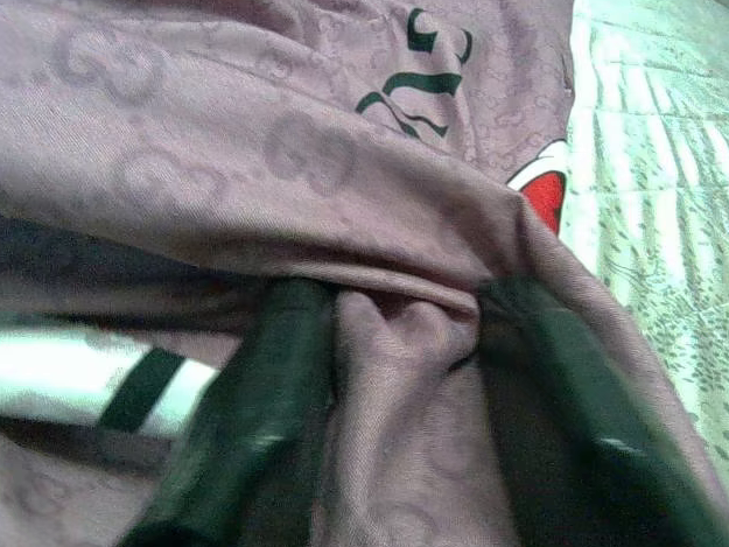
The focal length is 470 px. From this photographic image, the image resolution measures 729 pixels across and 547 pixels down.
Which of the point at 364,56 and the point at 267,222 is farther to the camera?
the point at 364,56

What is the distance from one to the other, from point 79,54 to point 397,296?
6.8 cm

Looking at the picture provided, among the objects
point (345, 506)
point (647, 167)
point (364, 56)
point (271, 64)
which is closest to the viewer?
point (345, 506)

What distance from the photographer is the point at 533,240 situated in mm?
96

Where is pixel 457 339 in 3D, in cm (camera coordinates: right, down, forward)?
(1.8, 1.3, 9.4)

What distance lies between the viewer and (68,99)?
7.3 centimetres

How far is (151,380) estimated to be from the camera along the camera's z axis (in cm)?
8.0

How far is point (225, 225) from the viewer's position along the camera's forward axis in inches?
2.99

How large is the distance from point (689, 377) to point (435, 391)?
213mm

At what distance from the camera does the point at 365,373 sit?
0.08 m

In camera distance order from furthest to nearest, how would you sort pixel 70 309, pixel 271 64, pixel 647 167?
pixel 647 167
pixel 271 64
pixel 70 309

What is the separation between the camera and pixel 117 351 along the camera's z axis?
8.2cm

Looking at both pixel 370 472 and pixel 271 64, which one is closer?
pixel 370 472

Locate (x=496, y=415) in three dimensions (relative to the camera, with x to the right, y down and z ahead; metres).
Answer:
(0.023, 0.025, 0.084)

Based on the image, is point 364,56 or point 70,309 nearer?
point 70,309

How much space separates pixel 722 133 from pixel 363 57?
0.47 m

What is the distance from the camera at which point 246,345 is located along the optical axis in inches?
2.67

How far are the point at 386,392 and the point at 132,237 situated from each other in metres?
0.05

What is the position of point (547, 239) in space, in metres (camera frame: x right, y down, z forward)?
(0.037, -0.007, 0.096)

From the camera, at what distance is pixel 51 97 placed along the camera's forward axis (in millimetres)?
72

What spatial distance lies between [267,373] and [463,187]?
0.181 feet

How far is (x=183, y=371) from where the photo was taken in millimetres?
83

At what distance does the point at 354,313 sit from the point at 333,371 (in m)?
0.01
